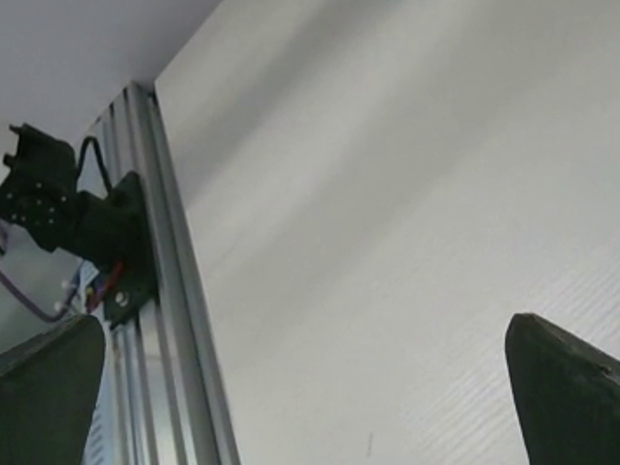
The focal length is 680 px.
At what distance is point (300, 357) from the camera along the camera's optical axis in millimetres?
453

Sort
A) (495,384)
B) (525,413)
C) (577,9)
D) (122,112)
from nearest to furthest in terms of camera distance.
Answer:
(525,413), (495,384), (577,9), (122,112)

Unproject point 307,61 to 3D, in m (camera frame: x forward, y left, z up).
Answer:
(0.619, 0.002, 0.154)

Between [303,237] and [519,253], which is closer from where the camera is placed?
[519,253]

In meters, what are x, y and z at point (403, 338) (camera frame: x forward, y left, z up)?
(0.398, -0.055, -0.062)

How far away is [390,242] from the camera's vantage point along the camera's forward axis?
440 mm

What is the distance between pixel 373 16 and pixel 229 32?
24.9 cm

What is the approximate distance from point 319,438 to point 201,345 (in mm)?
165

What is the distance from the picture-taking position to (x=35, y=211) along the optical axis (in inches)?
24.37

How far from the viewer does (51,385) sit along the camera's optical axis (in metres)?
0.119

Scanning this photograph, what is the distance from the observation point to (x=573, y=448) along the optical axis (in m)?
0.111

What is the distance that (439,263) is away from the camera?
0.403 metres

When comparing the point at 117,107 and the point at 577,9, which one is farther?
the point at 117,107

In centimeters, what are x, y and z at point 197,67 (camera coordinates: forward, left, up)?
(78.7, 12.8, 19.0)

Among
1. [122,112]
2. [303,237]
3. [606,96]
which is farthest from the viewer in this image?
[122,112]

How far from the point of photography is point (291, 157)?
0.568 meters

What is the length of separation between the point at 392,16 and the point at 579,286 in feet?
0.997

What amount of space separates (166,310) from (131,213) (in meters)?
0.151

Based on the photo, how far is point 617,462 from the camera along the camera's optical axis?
95mm

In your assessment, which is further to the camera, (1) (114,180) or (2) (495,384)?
(1) (114,180)

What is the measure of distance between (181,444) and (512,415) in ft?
0.873

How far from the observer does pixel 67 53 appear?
877mm

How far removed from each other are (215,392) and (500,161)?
26.2 cm
